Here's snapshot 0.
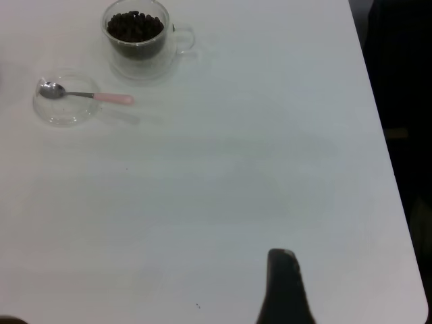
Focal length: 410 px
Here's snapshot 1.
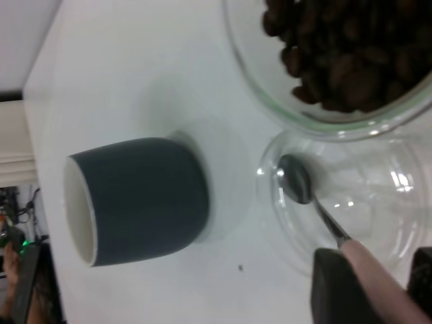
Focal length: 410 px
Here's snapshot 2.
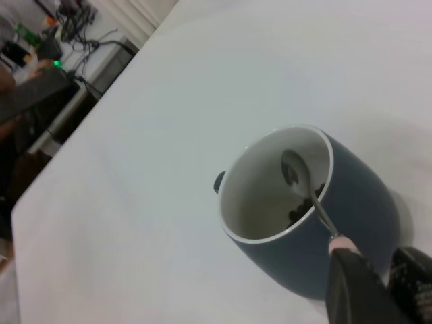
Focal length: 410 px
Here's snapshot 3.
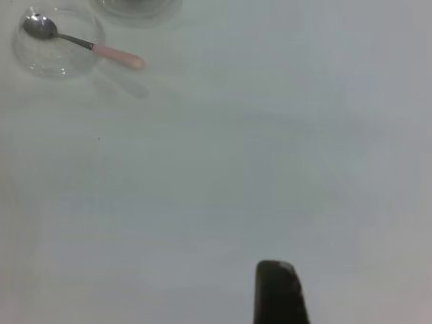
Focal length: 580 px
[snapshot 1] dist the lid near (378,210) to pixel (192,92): 16.7 cm
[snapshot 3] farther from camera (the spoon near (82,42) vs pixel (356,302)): the spoon near (82,42)
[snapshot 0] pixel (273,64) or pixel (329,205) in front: pixel (329,205)
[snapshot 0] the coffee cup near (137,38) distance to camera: 54.1 cm
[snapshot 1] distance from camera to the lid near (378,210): 19.1 cm
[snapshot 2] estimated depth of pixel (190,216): 41.2 cm
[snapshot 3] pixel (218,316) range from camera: 45.7 cm
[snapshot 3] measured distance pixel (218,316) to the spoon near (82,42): 29.0 cm
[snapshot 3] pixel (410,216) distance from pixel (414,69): 15.9 cm
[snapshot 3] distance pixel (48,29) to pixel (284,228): 29.5 cm
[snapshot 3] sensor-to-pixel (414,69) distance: 58.8 cm
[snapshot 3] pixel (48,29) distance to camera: 56.0 cm
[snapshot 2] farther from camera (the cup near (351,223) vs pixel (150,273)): pixel (150,273)
